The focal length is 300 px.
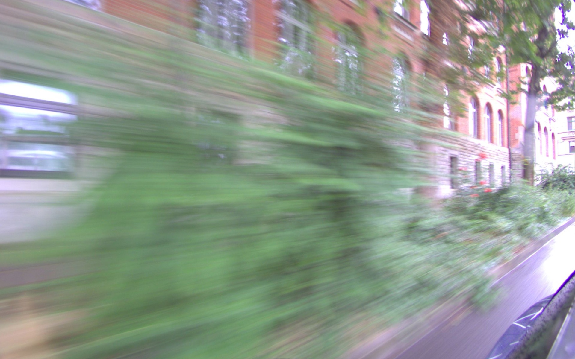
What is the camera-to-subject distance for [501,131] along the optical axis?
929 inches

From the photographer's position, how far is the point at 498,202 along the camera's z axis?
24.0 feet

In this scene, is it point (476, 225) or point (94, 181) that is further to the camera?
point (476, 225)

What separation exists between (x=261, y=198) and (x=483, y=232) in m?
6.19

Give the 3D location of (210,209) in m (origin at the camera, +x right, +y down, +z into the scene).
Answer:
(-0.39, 0.17, 1.58)

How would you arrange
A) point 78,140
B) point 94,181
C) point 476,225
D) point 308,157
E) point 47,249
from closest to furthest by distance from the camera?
1. point 78,140
2. point 47,249
3. point 94,181
4. point 308,157
5. point 476,225

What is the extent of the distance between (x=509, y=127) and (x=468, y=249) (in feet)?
75.8

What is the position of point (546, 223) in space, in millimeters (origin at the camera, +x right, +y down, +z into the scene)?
(7227, 1243, 8172)

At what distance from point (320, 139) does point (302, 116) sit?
0.63 m

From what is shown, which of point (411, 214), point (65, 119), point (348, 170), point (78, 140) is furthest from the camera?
point (411, 214)

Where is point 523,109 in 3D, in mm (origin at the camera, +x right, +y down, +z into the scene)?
(19127, -5116, 23765)

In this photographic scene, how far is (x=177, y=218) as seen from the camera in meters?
1.57

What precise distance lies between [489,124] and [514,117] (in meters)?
4.37

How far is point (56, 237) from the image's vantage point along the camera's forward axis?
4.43 feet

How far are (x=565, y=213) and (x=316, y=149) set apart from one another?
12.2 metres

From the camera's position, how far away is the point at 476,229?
20.5 feet

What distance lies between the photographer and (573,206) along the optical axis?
1049cm

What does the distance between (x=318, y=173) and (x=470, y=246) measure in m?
5.85

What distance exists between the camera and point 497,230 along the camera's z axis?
6401 mm

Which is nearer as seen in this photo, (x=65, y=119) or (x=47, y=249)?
(x=47, y=249)

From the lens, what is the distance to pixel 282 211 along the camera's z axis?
9.07ft

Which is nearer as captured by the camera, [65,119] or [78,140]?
[78,140]

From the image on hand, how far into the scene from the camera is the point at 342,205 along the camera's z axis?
9.01ft
